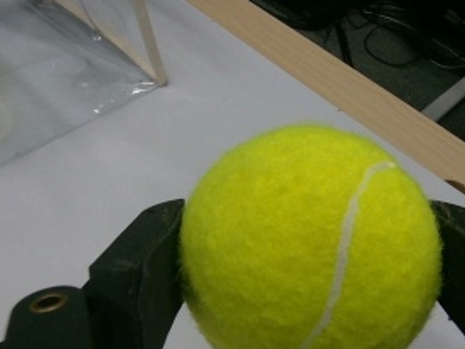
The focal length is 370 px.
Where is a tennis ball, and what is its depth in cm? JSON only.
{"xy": [310, 240], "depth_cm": 6.9}
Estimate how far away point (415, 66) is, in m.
1.54
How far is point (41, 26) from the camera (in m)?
0.40
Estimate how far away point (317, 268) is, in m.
0.07
